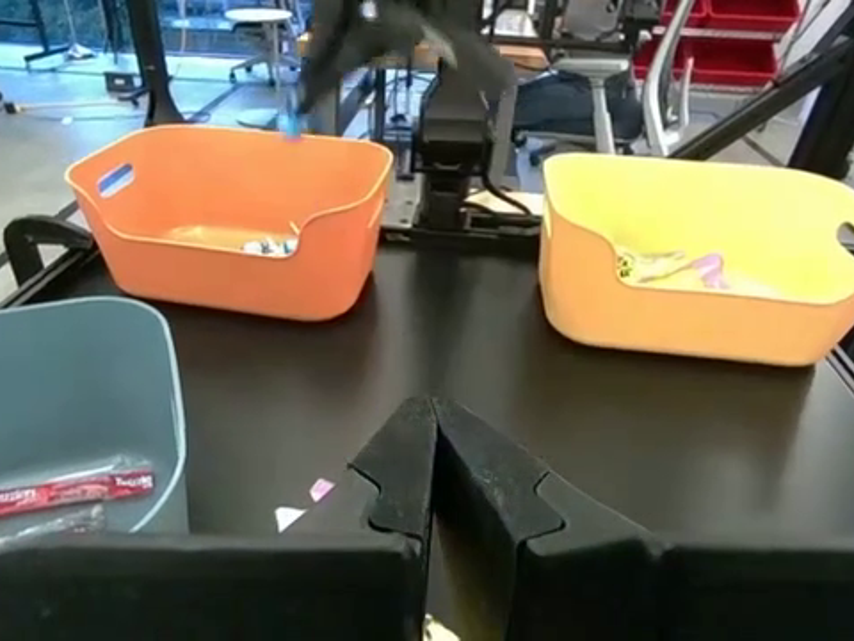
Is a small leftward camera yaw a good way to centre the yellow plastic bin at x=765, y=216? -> no
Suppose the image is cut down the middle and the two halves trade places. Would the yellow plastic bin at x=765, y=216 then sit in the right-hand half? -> no
